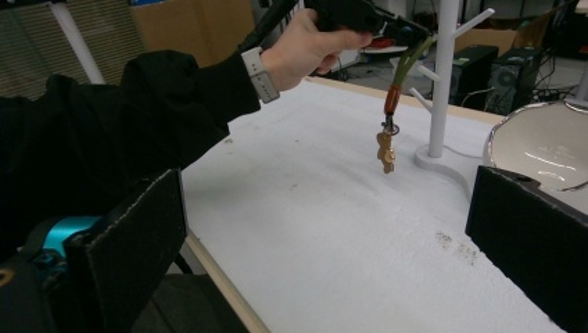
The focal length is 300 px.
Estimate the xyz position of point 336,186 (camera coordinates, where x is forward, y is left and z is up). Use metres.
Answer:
(0.463, -0.065, -0.031)

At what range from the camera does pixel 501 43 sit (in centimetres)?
213.6

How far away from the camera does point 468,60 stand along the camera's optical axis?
5.391 ft

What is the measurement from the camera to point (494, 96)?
1.673 m

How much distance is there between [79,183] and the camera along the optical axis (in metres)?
0.332

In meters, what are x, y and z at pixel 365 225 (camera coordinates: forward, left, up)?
(0.386, -0.092, -0.076)

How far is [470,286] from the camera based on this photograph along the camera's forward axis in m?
0.295

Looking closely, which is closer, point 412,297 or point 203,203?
point 412,297

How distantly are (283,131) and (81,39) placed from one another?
194.2 centimetres

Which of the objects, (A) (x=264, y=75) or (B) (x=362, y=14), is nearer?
(B) (x=362, y=14)

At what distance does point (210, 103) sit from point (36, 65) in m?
3.036

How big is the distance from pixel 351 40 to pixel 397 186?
215mm

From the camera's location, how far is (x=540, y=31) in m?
2.250

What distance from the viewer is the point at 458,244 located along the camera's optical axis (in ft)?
1.106

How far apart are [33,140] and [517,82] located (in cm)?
196.4

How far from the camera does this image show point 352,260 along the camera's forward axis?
0.346 metres

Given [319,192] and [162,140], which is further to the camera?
[319,192]
